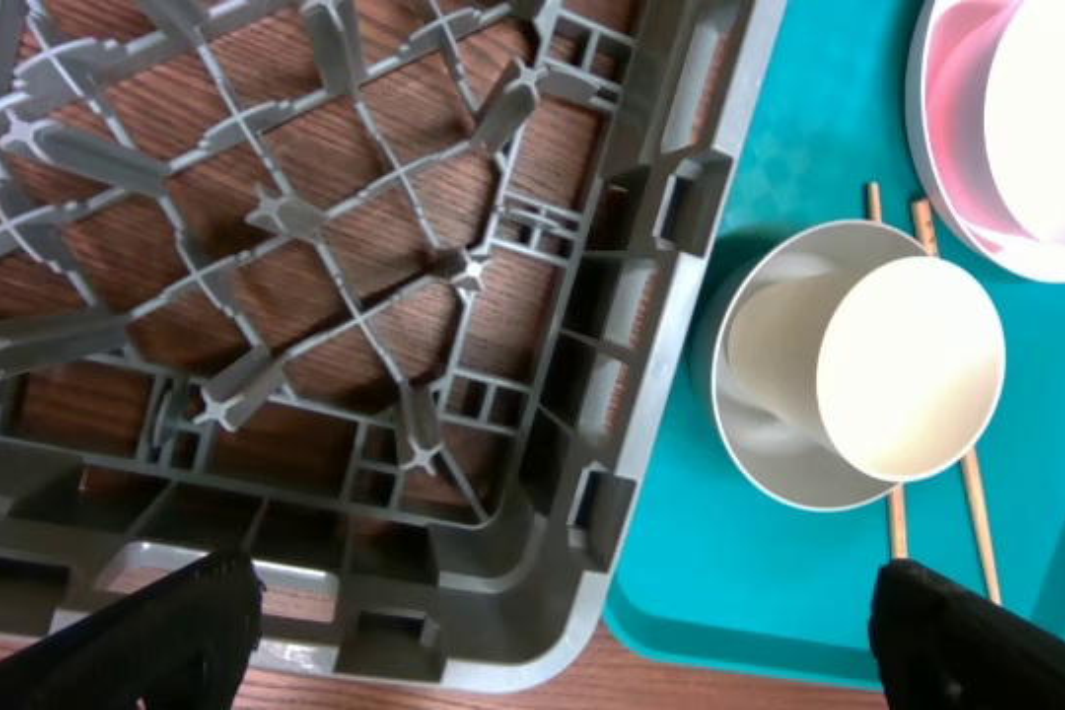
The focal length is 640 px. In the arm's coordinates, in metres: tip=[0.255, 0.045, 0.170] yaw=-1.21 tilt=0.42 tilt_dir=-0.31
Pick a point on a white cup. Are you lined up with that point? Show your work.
White cup: at (914, 365)
Where the gripper would land: (454, 390)
Error right in the picture ≈ 0.147 m
Error up in the picture ≈ 0.016 m
Picture right, in the arm's axes = (cos(yaw), sin(yaw)) = (cos(-1.21), sin(-1.21)) = (0.353, -0.936)
Picture up, in the arm's axes = (-sin(yaw), cos(yaw)) = (0.936, 0.353)
Move = error right × picture right + error up × picture up = 0.147 × (0.353, -0.936) + 0.016 × (0.936, 0.353) = (0.067, -0.132) m
New position = tip + move = (0.255, 0.045) + (0.067, -0.132) = (0.322, -0.087) m
Length of the move = √(0.067² + (-0.132)²) = 0.148 m
Lined up (within 0.02 m)? 0.148 ≥ 0.02, so no
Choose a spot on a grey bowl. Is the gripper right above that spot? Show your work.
Grey bowl: at (754, 395)
Where the gripper would land: (454, 390)
Error right in the picture ≈ 0.116 m
Error up in the picture ≈ -0.002 m
Picture right, in the arm's axes = (cos(yaw), sin(yaw)) = (cos(-1.21), sin(-1.21)) = (0.353, -0.936)
Picture up, in the arm's axes = (-sin(yaw), cos(yaw)) = (0.936, 0.353)
Move = error right × picture right + error up × picture up = 0.116 × (0.353, -0.936) + (-0.002) × (0.936, 0.353) = (0.039, -0.109) m
New position = tip + move = (0.255, 0.045) + (0.039, -0.109) = (0.294, -0.064) m
Length of the move = √(0.039² + (-0.109)²) = 0.116 m
Lined up (within 0.02 m)? 0.116 ≥ 0.02, so no
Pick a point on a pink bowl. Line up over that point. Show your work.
Pink bowl: at (1048, 261)
Where the gripper would land: (454, 390)
Error right in the picture ≈ 0.297 m
Error up in the picture ≈ 0.056 m
Picture right, in the arm's axes = (cos(yaw), sin(yaw)) = (cos(-1.21), sin(-1.21)) = (0.353, -0.936)
Picture up, in the arm's axes = (-sin(yaw), cos(yaw)) = (0.936, 0.353)
Move = error right × picture right + error up × picture up = 0.297 × (0.353, -0.936) + 0.056 × (0.936, 0.353) = (0.157, -0.258) m
New position = tip + move = (0.255, 0.045) + (0.157, -0.258) = (0.412, -0.213) m
Length of the move = √(0.157² + (-0.258)²) = 0.302 m
Lined up to begin with (within 0.02 m)? 0.302 ≥ 0.02, so no
